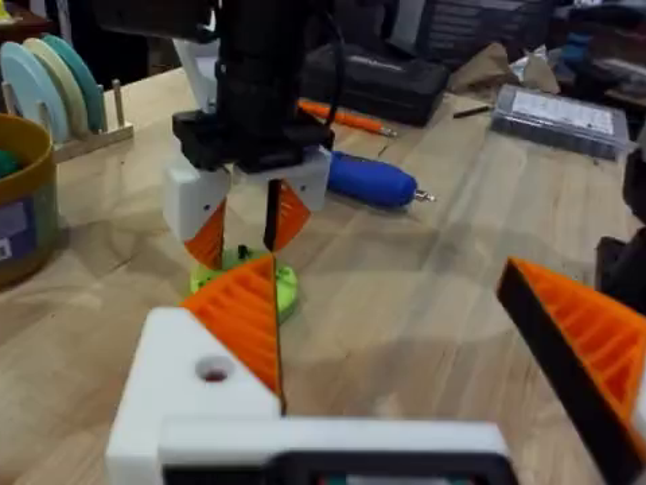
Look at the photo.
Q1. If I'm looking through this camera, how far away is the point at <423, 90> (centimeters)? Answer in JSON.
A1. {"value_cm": 76.0}

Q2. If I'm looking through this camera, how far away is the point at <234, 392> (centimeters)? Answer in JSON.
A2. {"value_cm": 11.9}

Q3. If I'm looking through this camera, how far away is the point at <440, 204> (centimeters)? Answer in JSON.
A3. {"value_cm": 59.7}

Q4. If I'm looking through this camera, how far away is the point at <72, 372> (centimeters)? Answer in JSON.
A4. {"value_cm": 32.2}

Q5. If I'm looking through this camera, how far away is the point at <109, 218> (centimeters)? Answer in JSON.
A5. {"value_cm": 47.0}

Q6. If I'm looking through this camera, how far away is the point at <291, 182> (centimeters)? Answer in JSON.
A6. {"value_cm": 37.5}

